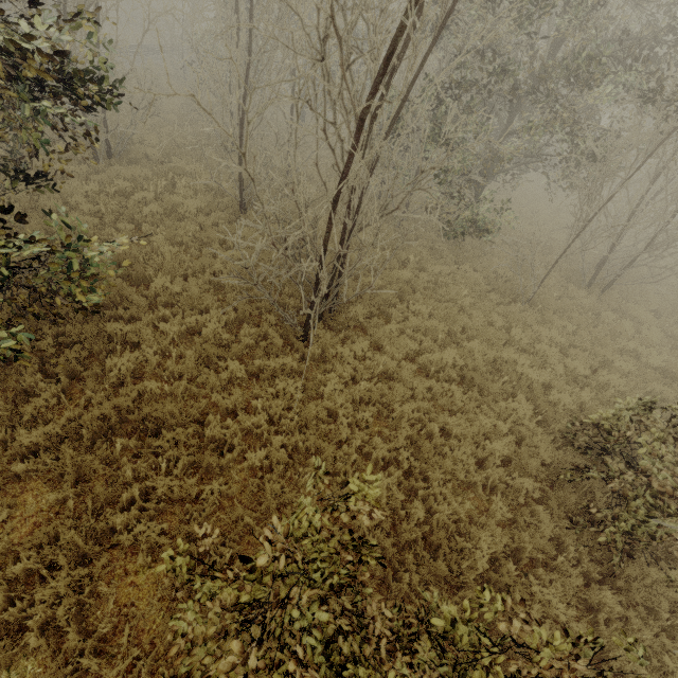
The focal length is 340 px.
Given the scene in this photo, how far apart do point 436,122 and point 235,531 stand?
37.5 ft

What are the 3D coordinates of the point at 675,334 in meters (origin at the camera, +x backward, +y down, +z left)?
(-11.67, -0.16, -11.58)

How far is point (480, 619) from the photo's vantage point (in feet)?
15.0

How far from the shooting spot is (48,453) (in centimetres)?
466

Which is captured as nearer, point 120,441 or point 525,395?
point 120,441

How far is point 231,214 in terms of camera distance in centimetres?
1128

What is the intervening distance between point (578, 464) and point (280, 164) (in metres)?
8.47

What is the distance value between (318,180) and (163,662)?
617 inches

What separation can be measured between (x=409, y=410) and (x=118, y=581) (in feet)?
15.9

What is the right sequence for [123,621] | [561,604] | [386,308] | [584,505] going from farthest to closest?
[386,308]
[584,505]
[561,604]
[123,621]

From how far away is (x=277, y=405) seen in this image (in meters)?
6.16

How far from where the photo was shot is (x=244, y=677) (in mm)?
1228

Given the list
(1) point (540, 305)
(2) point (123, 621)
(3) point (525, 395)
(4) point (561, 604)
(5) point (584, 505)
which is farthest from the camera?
(1) point (540, 305)

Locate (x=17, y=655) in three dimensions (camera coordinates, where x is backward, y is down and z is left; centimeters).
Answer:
(-349, 326, 331)

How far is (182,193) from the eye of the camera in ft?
35.8

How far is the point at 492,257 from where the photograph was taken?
1323 cm

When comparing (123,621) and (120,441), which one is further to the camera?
(120,441)

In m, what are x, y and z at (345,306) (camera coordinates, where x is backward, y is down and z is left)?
(-8.69, -0.83, -0.18)

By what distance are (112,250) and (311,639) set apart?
6051 millimetres

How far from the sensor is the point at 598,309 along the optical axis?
38.4 ft

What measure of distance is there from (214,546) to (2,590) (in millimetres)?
2112

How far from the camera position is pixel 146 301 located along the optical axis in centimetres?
750
